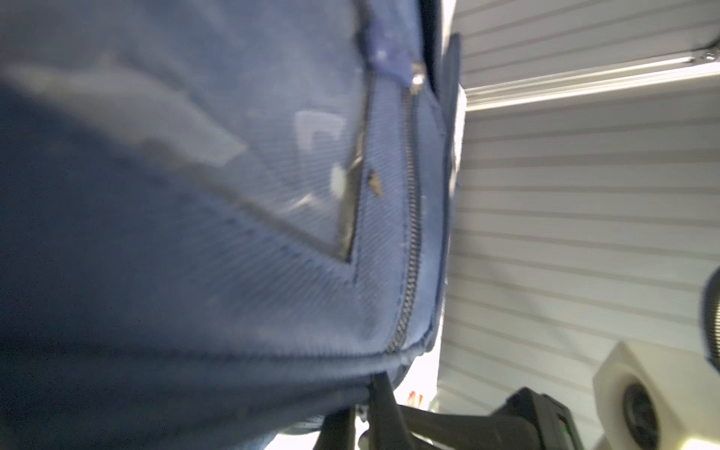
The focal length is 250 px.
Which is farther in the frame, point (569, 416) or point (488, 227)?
point (488, 227)

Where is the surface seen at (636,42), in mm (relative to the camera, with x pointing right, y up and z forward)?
(505, 310, 460)

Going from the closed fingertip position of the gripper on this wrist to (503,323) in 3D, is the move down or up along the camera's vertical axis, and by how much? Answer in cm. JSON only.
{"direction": "down", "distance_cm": 17.5}

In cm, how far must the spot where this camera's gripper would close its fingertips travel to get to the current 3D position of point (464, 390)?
70.7

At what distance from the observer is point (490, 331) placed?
629 millimetres

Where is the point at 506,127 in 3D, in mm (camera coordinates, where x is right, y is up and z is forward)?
(381, 236, 657)

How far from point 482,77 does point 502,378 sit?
0.683 metres

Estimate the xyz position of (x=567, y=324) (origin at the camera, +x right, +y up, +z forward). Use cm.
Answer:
(45.3, -20.3, 54.8)

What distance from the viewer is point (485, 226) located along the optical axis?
25.93 inches

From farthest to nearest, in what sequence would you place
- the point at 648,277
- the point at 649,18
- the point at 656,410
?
the point at 648,277 → the point at 649,18 → the point at 656,410

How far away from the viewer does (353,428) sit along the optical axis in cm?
6.3

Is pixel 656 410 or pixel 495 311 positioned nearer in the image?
pixel 656 410

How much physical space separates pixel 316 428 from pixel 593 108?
781 millimetres

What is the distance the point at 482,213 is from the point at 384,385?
0.675 m

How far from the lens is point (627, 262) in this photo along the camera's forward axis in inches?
19.93

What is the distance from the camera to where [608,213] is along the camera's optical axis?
20.79 inches

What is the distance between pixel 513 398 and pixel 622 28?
0.622 m

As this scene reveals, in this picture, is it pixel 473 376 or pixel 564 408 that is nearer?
pixel 564 408

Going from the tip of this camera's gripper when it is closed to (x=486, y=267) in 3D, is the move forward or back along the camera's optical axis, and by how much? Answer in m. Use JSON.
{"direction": "forward", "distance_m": 0.554}

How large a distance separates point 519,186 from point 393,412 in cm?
69.4

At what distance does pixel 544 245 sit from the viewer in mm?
584

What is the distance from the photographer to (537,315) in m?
0.579

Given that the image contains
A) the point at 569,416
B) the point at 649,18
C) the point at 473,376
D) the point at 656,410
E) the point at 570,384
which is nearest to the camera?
the point at 656,410

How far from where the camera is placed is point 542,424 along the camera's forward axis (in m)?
0.128

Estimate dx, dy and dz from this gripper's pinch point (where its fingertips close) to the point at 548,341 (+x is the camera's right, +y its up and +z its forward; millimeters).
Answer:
(423, -193, 469)

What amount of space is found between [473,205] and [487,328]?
29.6 centimetres

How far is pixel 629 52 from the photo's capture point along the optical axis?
18.93 inches
